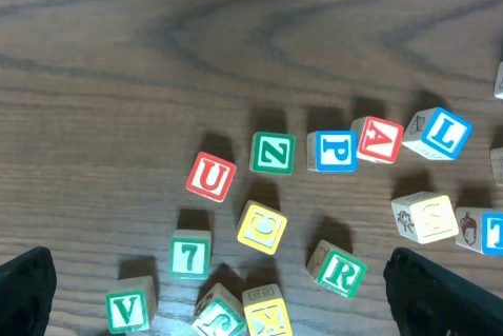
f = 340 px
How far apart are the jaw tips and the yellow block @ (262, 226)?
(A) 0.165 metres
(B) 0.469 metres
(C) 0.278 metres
(A) 0.165 metres
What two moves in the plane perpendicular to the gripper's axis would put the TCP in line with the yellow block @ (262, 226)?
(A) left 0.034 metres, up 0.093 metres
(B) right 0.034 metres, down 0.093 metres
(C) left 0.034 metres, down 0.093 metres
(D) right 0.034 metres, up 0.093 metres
(B) right 0.034 metres, down 0.093 metres
